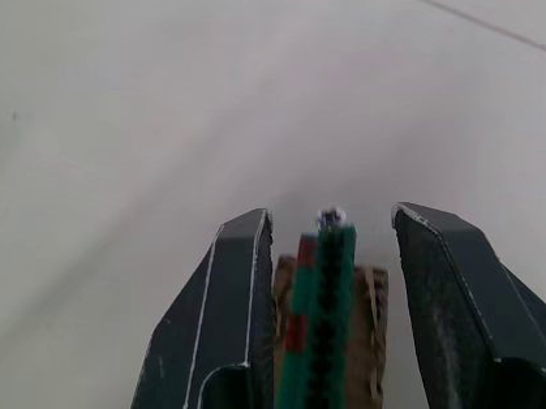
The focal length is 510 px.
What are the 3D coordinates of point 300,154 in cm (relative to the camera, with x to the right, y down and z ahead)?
(0.8, -1.5, 15.3)

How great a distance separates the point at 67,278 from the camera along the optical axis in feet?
0.431

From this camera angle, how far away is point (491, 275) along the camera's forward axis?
0.222 ft

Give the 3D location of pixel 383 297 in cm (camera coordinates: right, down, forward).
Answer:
(2.5, 2.1, 11.5)

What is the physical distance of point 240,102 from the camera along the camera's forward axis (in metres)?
0.168

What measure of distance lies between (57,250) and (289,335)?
69 mm

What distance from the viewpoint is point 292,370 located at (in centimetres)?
10.3

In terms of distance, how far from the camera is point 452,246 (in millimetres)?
73

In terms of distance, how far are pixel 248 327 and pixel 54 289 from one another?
8.3cm

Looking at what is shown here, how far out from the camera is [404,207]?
9.5 cm

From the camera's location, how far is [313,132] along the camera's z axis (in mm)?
158

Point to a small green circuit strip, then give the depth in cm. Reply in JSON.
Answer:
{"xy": [318, 335], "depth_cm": 10.5}

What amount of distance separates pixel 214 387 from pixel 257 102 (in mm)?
121

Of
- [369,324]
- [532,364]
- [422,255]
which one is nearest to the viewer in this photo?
[532,364]

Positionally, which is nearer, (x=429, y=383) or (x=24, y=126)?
(x=429, y=383)

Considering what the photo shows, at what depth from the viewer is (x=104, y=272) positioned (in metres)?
0.132

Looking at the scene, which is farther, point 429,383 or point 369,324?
point 369,324
